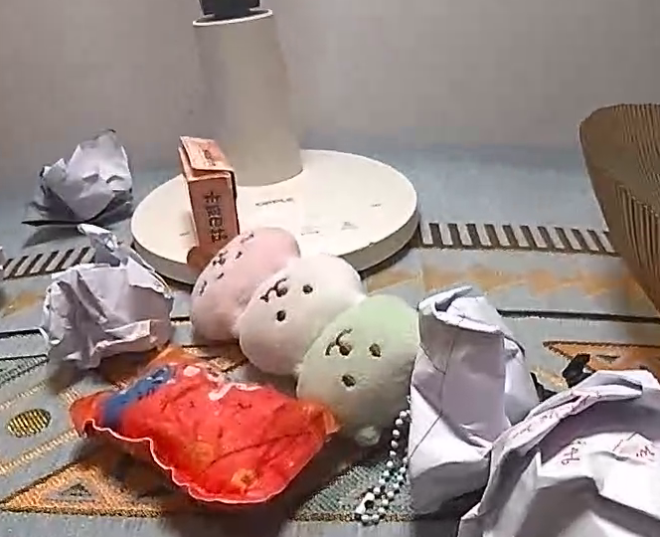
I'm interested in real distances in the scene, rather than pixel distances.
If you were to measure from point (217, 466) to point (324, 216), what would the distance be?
175 millimetres

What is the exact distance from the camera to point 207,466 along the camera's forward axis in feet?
0.534

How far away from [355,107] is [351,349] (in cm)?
26.0

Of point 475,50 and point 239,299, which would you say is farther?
point 475,50

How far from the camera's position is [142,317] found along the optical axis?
0.235 metres

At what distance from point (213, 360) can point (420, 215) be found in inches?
6.41

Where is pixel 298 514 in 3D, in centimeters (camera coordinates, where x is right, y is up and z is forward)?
(-0.8, -7.4, 17.4)

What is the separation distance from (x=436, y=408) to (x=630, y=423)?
5.6 centimetres

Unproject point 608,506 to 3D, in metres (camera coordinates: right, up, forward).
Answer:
(0.061, -0.044, 0.113)

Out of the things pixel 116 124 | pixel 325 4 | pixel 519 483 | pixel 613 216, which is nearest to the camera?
pixel 519 483

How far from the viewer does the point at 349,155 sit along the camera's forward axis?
391mm

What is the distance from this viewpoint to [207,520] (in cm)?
17.2

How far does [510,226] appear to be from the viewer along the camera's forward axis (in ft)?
1.114

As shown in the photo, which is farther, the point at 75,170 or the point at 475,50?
the point at 475,50

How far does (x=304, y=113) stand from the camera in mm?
416

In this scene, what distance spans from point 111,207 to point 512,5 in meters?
0.297

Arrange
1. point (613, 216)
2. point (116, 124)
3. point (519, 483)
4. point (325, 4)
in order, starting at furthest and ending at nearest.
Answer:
1. point (116, 124)
2. point (325, 4)
3. point (613, 216)
4. point (519, 483)

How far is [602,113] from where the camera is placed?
292mm

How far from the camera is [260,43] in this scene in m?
0.321

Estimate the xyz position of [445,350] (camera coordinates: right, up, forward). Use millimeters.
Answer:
(31, -21, 162)

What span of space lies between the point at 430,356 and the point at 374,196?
179mm

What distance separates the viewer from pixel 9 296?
30.4 cm
